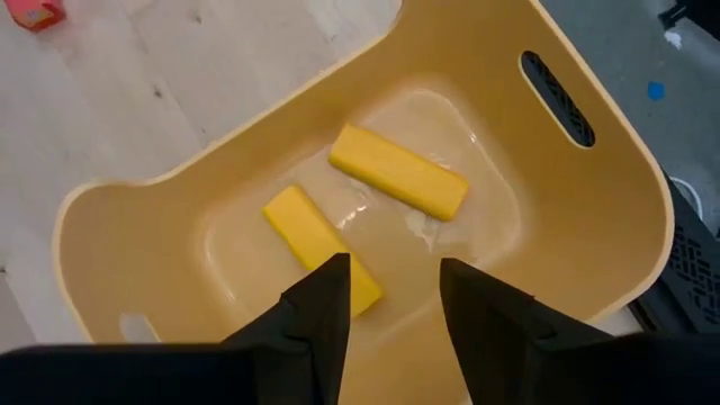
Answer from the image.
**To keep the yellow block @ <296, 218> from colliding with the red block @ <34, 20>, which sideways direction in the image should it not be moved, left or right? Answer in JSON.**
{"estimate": "left"}

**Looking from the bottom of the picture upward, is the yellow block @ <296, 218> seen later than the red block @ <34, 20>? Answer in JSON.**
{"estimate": "no"}

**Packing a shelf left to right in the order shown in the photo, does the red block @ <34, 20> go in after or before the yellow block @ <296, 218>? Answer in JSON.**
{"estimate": "before"}

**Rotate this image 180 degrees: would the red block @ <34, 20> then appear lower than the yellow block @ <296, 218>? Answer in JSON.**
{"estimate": "yes"}

